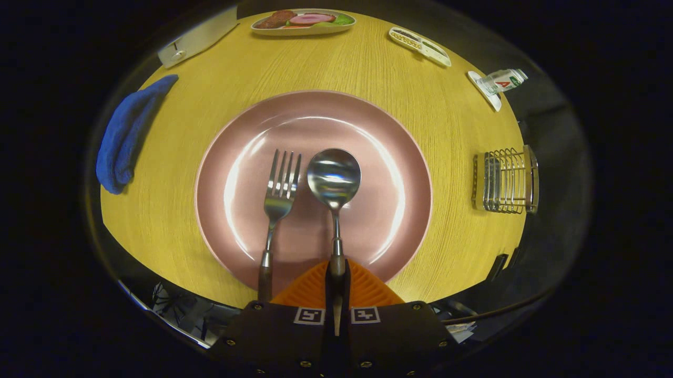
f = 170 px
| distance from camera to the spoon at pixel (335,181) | 5 in. |
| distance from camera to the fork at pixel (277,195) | 5 in. |
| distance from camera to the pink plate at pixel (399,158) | 6 in. |
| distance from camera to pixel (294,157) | 5 in. |
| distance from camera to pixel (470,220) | 8 in. |
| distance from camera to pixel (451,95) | 8 in. |
